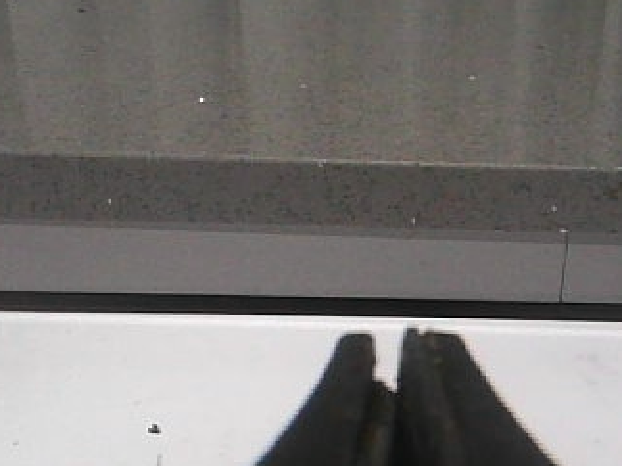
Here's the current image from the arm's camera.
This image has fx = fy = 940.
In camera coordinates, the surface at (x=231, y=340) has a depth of 52.7 centimetres.
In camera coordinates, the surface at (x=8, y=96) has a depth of 62.3 centimetres.
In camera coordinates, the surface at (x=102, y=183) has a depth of 52.5 centimetres.
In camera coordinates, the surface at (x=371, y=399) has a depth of 10.7 centimetres.
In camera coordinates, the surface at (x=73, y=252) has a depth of 55.4 centimetres.
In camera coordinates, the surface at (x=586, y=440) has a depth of 43.6 centimetres.
